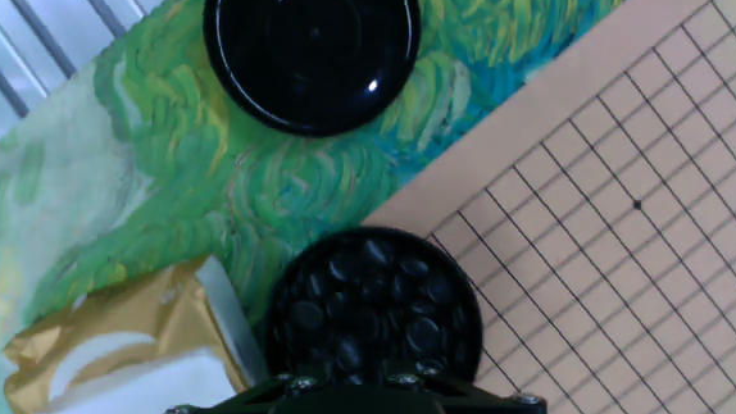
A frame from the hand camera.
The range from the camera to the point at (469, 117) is 37.3 centimetres.
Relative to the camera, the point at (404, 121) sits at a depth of 37.3 centimetres.
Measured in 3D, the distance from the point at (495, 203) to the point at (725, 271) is 15.7 centimetres.
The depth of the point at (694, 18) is 37.1 centimetres.
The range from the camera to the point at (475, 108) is 37.3 centimetres.
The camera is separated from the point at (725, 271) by 38.2 centimetres.
